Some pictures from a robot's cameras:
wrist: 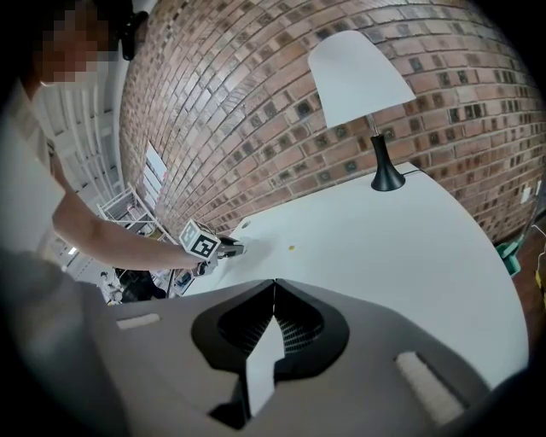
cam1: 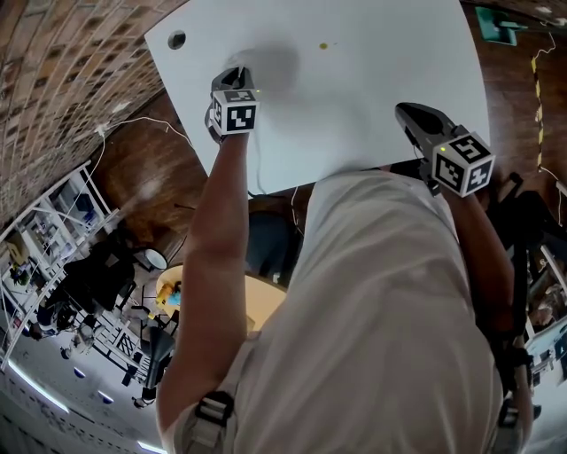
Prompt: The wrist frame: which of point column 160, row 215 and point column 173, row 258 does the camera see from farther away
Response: point column 160, row 215

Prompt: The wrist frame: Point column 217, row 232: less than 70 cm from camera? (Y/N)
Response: N.

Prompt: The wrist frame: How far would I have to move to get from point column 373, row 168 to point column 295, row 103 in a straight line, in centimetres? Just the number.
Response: 33.7

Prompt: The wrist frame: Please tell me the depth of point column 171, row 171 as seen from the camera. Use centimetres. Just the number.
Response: 77.2

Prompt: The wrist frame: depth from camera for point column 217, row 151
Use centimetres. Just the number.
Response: 54.7

